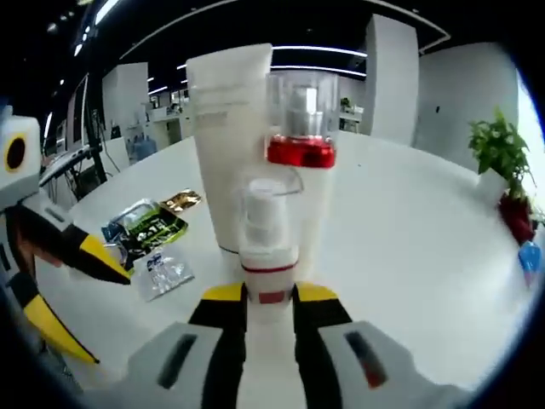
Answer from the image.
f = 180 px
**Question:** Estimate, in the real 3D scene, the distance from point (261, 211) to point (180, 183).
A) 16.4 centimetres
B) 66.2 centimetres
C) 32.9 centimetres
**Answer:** C)

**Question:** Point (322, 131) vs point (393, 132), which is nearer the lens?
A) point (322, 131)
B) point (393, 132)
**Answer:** A)

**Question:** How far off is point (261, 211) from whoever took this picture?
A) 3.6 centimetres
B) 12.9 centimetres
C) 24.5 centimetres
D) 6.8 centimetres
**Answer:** D)

